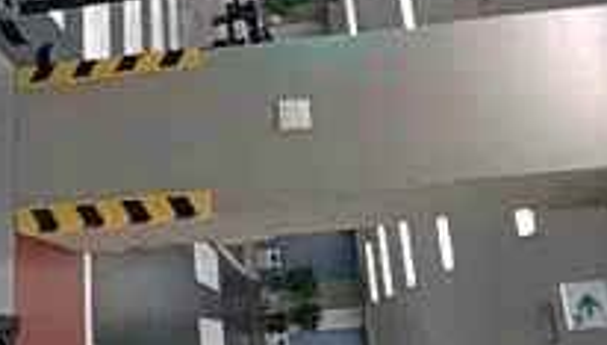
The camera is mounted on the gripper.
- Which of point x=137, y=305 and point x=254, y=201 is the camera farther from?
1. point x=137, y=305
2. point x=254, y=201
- 1.
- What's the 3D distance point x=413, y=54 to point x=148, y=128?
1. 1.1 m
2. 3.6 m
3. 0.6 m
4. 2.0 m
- 1.
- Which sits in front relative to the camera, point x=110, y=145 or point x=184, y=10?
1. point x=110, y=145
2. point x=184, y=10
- 1.
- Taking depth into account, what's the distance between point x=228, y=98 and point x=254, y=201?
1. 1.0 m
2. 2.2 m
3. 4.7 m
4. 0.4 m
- 4.
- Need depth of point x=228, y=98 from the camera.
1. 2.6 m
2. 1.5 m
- 1.
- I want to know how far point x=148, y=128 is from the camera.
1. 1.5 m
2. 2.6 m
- 2.
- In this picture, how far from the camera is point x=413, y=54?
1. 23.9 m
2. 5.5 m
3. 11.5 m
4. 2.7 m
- 4.
